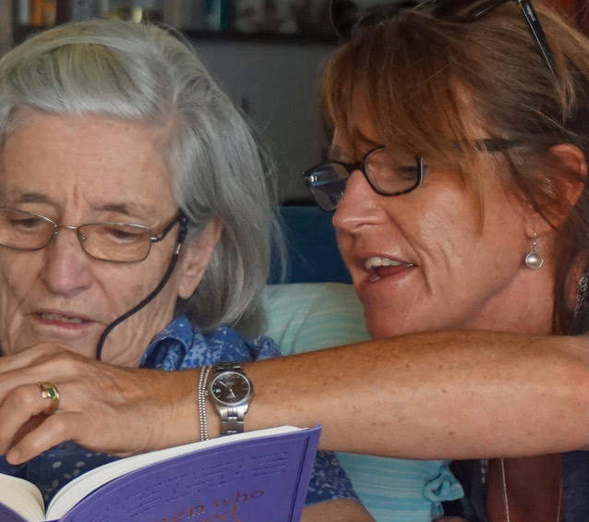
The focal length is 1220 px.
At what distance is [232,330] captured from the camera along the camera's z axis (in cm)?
183

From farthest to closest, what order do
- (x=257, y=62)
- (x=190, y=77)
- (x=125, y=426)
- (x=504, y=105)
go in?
(x=257, y=62), (x=190, y=77), (x=504, y=105), (x=125, y=426)

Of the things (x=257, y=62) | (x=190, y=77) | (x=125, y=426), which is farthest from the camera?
(x=257, y=62)

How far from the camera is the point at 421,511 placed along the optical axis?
1741 mm

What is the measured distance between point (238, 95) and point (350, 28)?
3552 millimetres

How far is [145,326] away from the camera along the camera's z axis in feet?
5.60

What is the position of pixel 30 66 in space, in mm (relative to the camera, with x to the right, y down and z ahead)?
(-363, -267, 1681)

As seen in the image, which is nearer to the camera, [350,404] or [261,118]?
[350,404]

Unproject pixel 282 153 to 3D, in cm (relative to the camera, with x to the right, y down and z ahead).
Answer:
(-5, -43, 495)

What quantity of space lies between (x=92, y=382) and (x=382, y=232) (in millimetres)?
524

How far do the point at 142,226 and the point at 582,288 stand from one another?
1.93 feet

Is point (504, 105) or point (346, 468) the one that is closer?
point (504, 105)

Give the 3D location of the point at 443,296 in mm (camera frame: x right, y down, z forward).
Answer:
(180, 43, 1480)

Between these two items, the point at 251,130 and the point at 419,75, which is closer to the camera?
the point at 419,75

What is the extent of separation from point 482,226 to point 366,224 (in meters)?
0.15

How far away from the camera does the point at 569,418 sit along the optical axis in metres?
1.12

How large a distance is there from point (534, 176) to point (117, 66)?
590mm

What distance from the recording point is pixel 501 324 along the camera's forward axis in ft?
4.99

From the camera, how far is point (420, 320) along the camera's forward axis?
1490mm

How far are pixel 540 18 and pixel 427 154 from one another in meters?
0.25

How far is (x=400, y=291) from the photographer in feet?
4.93

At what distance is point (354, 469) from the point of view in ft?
5.88

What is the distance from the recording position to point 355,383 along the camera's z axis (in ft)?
3.75
